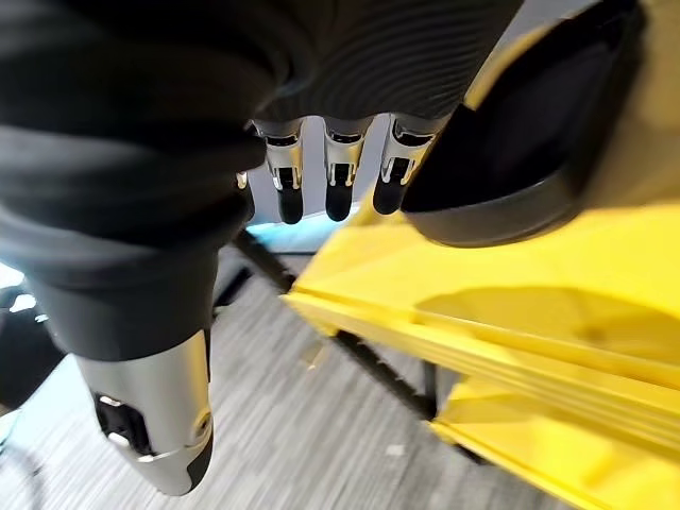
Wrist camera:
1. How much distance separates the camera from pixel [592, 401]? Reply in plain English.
Measured from the camera, pixel [592, 401] is 0.179m away.
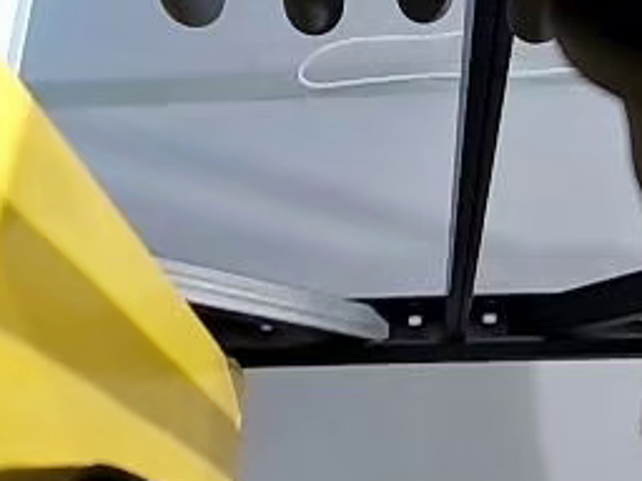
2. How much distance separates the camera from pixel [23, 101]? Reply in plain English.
Measured from the camera, pixel [23, 101] is 0.235m away.
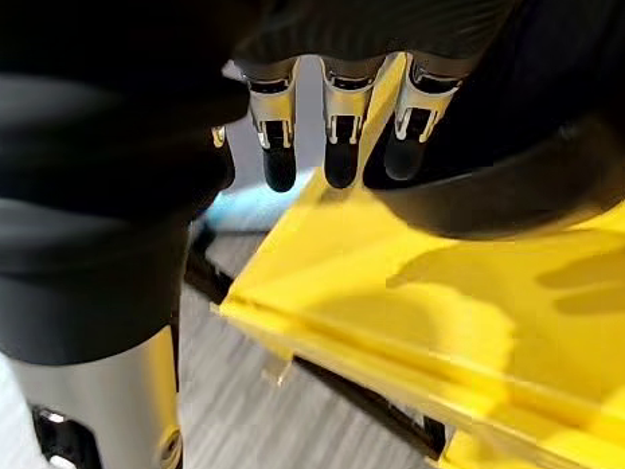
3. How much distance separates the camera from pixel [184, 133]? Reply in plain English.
Measured from the camera, pixel [184, 133] is 0.057m away.
